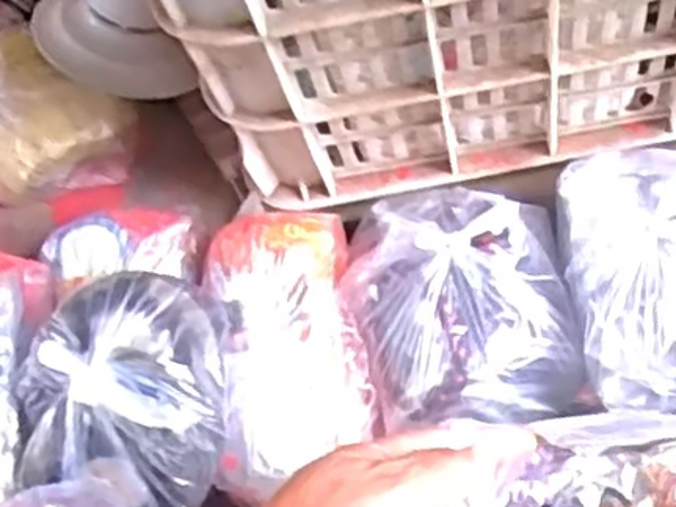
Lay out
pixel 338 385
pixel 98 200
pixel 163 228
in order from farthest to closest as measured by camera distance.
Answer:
pixel 98 200 → pixel 163 228 → pixel 338 385

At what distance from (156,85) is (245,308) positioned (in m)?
0.196

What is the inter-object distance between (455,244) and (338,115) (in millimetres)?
103

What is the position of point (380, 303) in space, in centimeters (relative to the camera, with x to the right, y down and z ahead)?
(2.6, 3.1, 59.4)

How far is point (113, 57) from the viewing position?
0.707 meters

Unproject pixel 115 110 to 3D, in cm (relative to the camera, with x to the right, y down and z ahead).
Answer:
(-15.1, -9.7, 71.1)

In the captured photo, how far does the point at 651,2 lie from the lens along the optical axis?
0.528 metres

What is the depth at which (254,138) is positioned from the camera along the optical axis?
0.623 m

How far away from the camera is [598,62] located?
22.43 inches

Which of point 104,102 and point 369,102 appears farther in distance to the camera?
point 104,102

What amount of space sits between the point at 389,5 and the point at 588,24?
119 millimetres

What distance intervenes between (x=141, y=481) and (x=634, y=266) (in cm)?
30.2

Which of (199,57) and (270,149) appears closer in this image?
(199,57)

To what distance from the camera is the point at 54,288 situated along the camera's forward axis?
636 millimetres

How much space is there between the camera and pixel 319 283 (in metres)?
0.610

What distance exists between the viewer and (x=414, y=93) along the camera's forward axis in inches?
22.78

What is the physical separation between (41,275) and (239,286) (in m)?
0.125

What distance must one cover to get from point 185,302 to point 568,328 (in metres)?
0.227

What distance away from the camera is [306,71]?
0.551 metres

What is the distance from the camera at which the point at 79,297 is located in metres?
0.582

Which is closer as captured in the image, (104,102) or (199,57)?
(199,57)

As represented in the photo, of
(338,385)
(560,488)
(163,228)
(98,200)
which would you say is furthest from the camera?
(98,200)

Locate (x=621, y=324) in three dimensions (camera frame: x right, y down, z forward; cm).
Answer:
(16.1, 4.0, 54.1)
